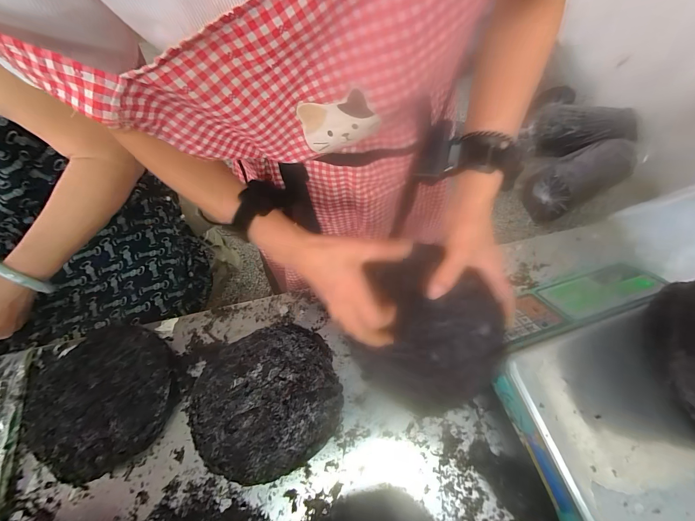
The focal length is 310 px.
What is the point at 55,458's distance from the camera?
421 mm

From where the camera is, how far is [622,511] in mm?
334

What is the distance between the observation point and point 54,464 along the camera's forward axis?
419 mm

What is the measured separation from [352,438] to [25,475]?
46.5 cm

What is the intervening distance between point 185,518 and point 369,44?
579 mm

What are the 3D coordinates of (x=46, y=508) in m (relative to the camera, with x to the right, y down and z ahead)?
(-0.411, 0.339, 0.419)

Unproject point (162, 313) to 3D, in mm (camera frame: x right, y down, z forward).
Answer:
(-368, 106, 612)

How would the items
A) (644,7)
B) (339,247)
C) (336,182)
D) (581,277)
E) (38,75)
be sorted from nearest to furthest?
(38,75)
(339,247)
(336,182)
(581,277)
(644,7)

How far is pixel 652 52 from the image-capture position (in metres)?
1.25

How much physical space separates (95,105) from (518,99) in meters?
0.35

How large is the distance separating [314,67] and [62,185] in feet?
1.43

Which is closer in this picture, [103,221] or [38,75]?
[38,75]

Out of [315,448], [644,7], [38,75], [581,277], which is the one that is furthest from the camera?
[644,7]

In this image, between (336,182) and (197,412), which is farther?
(197,412)

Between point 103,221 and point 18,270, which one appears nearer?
point 18,270

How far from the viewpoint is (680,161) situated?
116.8 centimetres

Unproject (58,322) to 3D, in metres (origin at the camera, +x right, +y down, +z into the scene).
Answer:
(-0.564, 0.122, 0.600)

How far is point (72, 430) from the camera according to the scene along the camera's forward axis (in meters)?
0.43

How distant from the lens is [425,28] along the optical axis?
0.20 metres

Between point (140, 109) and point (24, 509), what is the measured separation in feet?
1.89

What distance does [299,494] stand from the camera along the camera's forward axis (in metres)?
0.42

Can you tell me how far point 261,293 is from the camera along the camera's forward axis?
122.0 centimetres

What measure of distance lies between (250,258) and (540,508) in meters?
1.15
